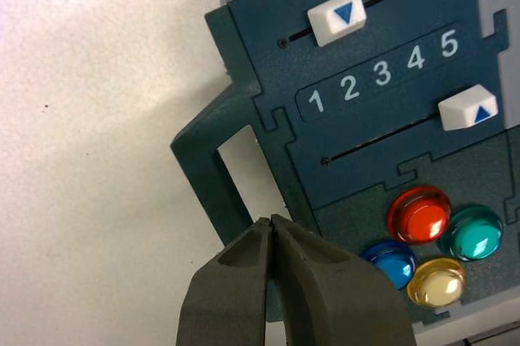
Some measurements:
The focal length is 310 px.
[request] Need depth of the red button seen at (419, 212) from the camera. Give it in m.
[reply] ~0.15 metres
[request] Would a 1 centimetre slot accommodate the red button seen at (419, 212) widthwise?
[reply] No
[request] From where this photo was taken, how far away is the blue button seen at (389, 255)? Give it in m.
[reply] ~0.16 metres
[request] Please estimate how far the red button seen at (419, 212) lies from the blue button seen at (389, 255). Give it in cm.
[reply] ~3 centimetres
